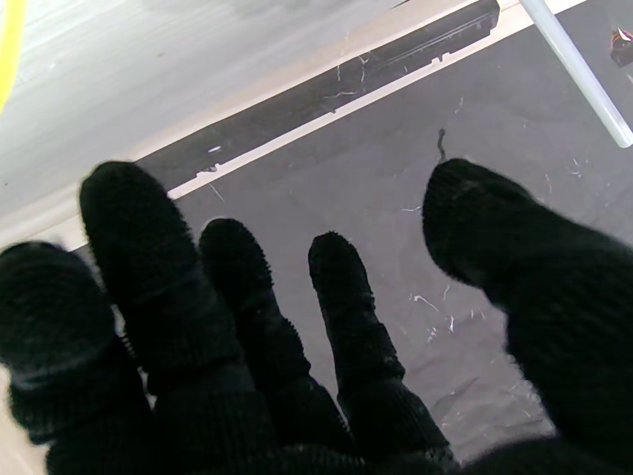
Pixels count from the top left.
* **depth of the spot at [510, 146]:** 51.9 centimeters
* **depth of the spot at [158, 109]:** 34.2 centimeters
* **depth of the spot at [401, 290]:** 50.2 centimeters
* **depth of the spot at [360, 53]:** 47.8 centimeters
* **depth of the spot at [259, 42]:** 32.7 centimeters
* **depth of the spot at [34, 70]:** 20.2 centimeters
